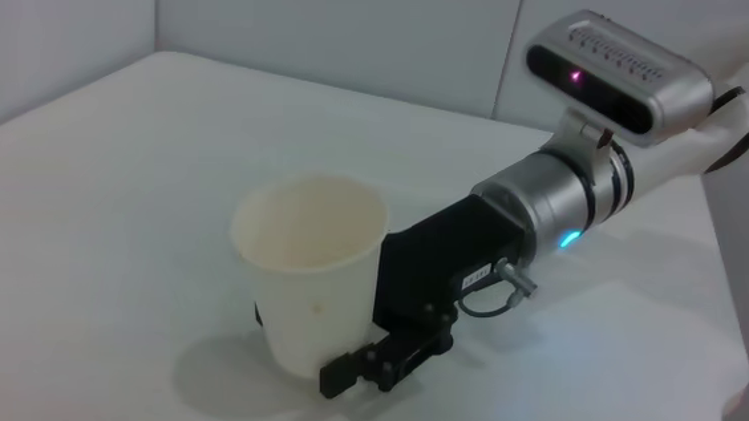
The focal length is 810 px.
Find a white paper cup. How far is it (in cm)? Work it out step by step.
Pixel: (307, 234)
Opposite edges: (295, 181), (353, 349)
Size in pixels = sqrt((353 - 295)**2 + (349 - 181)**2) = 178 px
True size ~ 8.9 cm
Depth = focal length * true size / size in pixels = 810 * 8.9 / 178 = 40.5 cm
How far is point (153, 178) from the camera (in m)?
0.636
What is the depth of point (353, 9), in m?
0.850
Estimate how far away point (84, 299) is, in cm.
48.1
